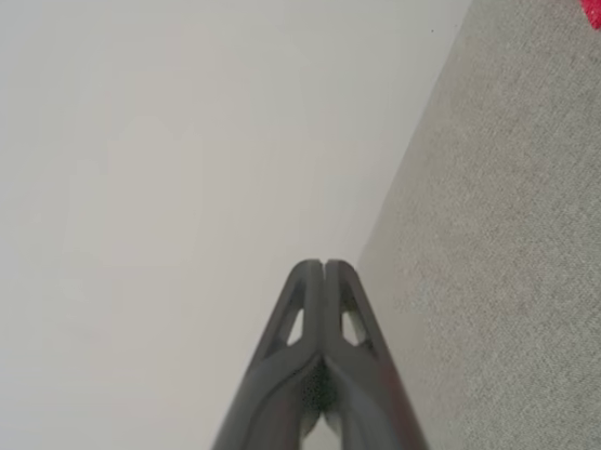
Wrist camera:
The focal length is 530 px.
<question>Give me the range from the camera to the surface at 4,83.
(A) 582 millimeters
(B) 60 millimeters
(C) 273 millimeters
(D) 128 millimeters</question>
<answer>A</answer>
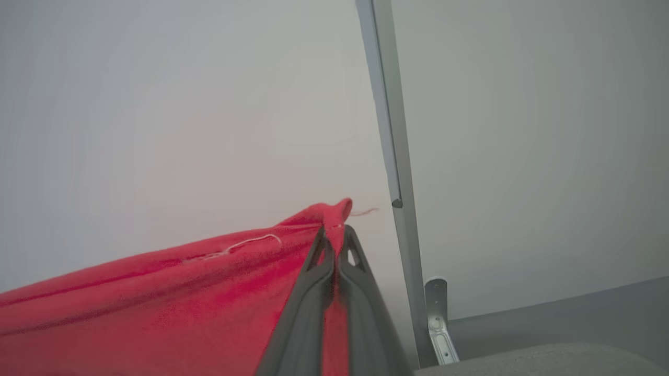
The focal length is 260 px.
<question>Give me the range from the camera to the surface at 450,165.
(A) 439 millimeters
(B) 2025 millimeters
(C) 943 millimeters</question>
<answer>A</answer>
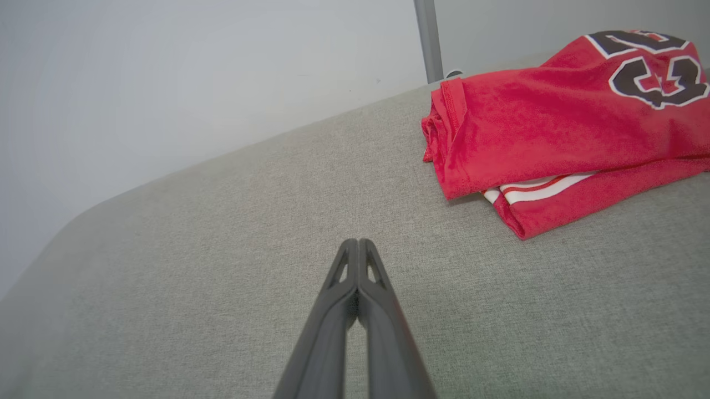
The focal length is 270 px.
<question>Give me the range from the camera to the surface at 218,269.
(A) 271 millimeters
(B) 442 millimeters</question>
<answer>A</answer>
